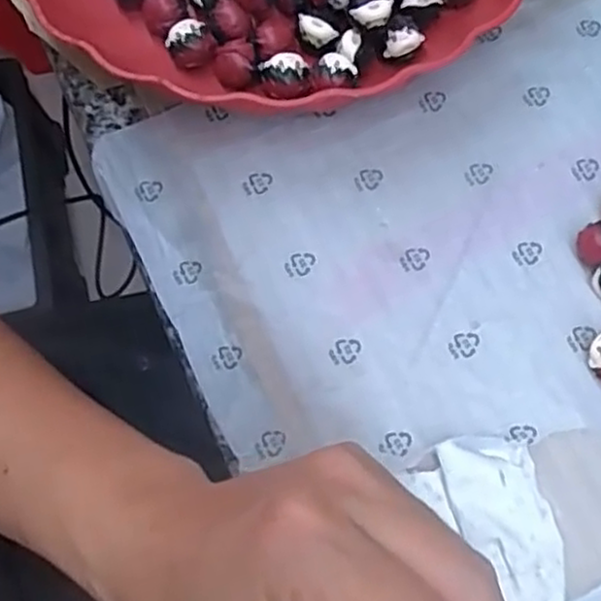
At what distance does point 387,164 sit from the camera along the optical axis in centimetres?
30.4

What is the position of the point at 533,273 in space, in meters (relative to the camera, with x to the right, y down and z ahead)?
(0.096, -0.012, 0.292)

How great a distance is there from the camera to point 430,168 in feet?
0.992

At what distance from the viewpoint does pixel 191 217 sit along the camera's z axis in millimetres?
309

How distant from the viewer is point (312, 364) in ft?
0.944

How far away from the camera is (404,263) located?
0.294 metres

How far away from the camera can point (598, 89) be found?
30.6 centimetres

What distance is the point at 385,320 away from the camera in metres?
0.289

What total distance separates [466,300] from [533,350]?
32mm

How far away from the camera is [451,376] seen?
11.15 inches

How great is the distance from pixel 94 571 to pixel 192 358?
0.089 meters

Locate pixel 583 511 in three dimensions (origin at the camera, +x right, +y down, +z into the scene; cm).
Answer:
(10.5, 7.6, 27.2)

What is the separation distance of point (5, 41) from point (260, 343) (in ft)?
3.114

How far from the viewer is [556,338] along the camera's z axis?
0.932 ft

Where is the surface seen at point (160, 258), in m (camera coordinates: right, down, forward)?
(-0.057, -0.019, 0.309)

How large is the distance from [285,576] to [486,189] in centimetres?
18.2
